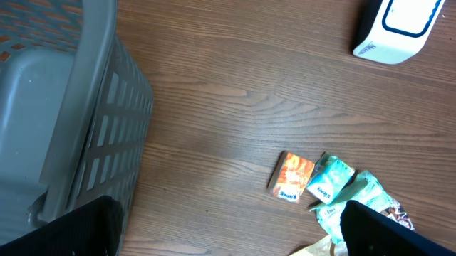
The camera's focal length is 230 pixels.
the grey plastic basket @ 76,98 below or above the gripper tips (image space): Above.
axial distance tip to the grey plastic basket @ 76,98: 39 millimetres.
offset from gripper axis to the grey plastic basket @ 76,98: Left by 76 millimetres, up by 35 millimetres.
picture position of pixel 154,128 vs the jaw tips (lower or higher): Higher.
